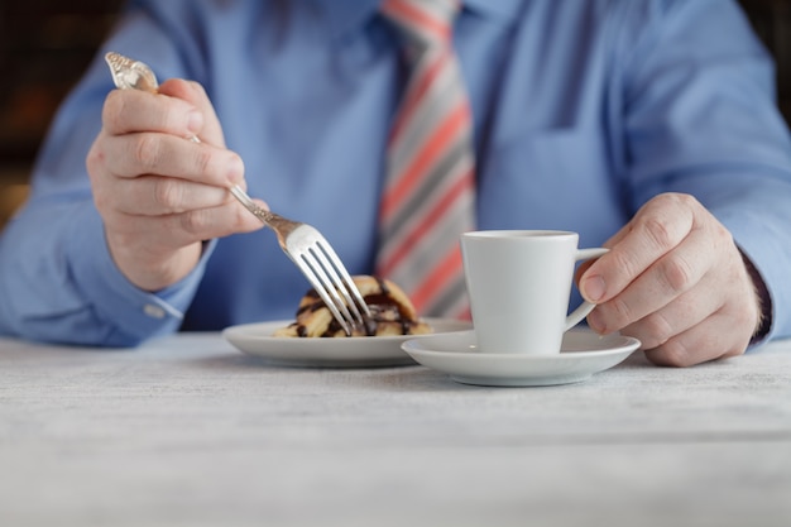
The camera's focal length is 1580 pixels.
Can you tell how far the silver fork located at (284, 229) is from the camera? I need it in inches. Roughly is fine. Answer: ~34 inches
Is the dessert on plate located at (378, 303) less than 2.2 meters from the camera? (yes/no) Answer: Yes
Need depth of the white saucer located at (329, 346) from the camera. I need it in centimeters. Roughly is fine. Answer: ~83 centimeters
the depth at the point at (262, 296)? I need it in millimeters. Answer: ~1205 millimeters
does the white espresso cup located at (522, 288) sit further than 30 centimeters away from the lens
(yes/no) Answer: Yes
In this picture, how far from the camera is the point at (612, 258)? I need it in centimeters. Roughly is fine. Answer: ~80 centimeters
